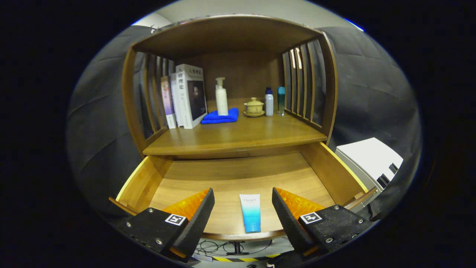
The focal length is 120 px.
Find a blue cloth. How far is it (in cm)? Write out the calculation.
Location: (212, 118)
Opposite edges: (203, 118), (238, 114)
Span in pixels = sqrt((238 - 203)^2 + (118 - 114)^2) = 35 px
Actual span: about 13.8 cm
Distance = focal length * actual span / span in pixels = 120 * 13.8 / 35 = 47.3 cm
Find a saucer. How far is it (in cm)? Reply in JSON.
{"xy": [261, 112], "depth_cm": 48.2}
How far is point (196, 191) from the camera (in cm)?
28.4
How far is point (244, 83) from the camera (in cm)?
52.3
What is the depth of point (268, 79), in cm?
51.8
